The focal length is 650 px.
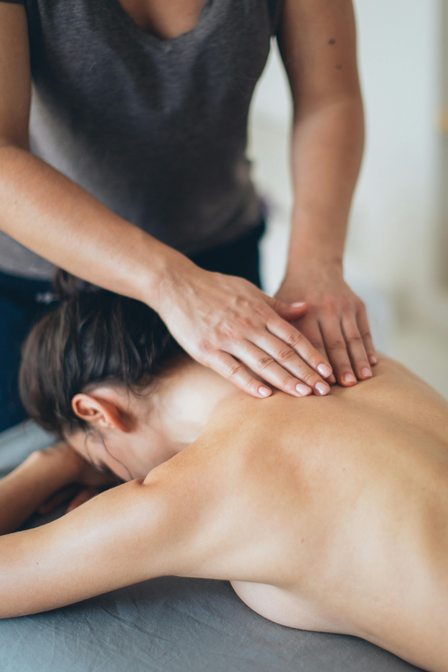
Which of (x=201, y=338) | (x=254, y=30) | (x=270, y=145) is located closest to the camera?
(x=201, y=338)

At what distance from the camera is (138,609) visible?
1032mm

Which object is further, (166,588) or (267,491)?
(166,588)

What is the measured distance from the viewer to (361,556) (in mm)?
842

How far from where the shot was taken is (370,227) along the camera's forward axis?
141 inches

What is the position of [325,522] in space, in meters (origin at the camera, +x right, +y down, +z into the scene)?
(0.14, 0.25, 0.86)

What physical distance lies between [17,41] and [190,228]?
51 cm

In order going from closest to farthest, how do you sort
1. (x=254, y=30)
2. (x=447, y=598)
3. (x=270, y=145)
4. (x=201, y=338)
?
(x=447, y=598)
(x=201, y=338)
(x=254, y=30)
(x=270, y=145)

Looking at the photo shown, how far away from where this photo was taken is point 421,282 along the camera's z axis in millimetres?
3382

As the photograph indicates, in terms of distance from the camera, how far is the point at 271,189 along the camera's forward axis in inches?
155

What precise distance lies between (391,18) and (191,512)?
293cm

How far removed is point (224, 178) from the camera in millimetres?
1427

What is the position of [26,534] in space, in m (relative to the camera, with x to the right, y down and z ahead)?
(-0.30, 0.30, 0.99)

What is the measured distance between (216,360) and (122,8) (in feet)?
2.02

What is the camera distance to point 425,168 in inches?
123

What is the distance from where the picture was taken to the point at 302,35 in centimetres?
128

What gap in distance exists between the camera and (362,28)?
3238 millimetres

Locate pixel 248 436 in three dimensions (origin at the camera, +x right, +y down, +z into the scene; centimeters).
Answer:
(4, 14, 92)

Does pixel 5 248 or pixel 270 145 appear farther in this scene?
pixel 270 145

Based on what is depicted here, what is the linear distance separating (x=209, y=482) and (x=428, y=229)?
2.66 meters

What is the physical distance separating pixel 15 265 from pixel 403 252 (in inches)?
98.4

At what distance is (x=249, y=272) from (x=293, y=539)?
0.83 meters
